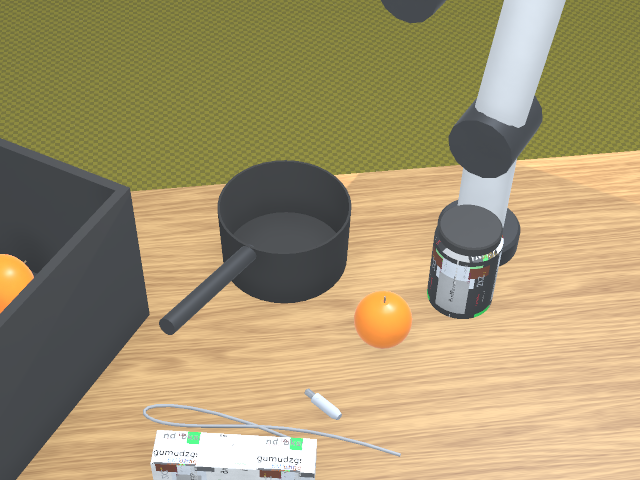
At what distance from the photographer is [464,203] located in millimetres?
1370

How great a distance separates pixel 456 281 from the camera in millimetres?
1295

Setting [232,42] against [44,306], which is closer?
[44,306]

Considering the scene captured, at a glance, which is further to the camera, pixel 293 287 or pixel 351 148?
pixel 351 148

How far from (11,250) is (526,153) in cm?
176.3

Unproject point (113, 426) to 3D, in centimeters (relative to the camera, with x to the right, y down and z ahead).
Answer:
(-23.8, 21.5, 123.1)

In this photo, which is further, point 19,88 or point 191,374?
point 19,88

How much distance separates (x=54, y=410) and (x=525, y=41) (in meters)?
0.666

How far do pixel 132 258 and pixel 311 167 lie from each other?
0.284m

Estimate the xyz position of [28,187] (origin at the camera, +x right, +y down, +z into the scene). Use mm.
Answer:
(-345, -62, 1264)

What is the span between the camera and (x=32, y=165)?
48.42 inches

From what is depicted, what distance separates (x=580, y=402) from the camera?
1.264 meters

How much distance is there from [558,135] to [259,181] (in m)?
1.660

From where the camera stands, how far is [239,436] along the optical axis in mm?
1180

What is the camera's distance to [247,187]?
1.417 metres

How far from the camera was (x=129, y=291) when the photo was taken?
1275 millimetres

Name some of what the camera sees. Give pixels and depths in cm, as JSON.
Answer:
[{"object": "pot", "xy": [276, 223], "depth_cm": 145.8}, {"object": "plug", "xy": [323, 404], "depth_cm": 124.2}]

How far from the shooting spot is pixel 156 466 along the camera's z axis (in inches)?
45.64
